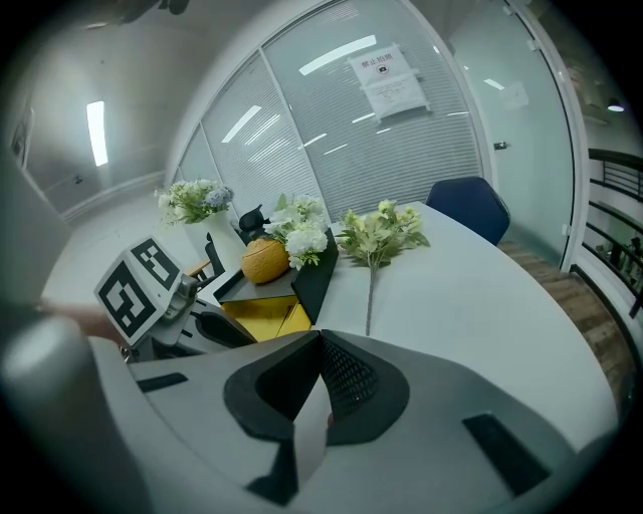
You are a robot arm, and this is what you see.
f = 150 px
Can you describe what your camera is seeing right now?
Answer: I see a white table in an office-like room with artificial-looking flowers, a black and yellow box, and a round orange-brown object on it, with a dark blue chair and glass walls behind.
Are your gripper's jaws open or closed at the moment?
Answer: My view doesn't make it clear whether the gripper is open or closed.
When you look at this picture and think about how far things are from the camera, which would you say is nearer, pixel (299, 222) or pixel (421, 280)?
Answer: pixel (421, 280)
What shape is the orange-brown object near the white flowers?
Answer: It is rounded, roughly like a ball.
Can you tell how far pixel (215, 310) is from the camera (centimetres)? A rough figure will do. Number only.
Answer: 18
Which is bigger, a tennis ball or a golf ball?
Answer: A tennis ball.
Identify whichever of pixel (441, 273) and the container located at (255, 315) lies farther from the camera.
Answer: container located at (255, 315)
